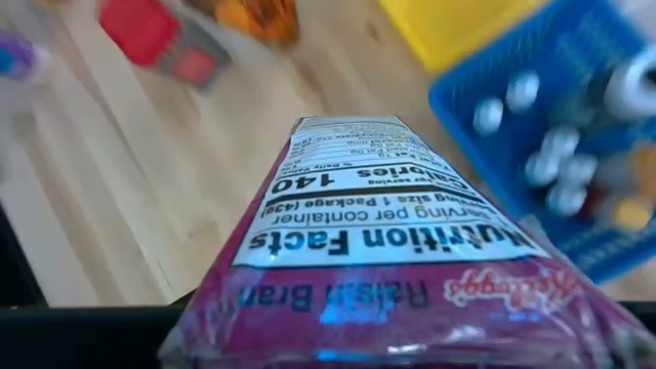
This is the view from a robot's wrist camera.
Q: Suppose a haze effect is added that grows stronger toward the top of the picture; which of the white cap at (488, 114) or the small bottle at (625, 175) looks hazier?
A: the white cap
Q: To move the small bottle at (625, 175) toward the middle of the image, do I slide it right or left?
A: left
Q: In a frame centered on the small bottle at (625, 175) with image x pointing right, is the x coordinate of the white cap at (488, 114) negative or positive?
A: negative
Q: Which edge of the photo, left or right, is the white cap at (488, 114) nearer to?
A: right
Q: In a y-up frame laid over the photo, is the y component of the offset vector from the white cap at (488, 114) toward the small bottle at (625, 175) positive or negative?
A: negative
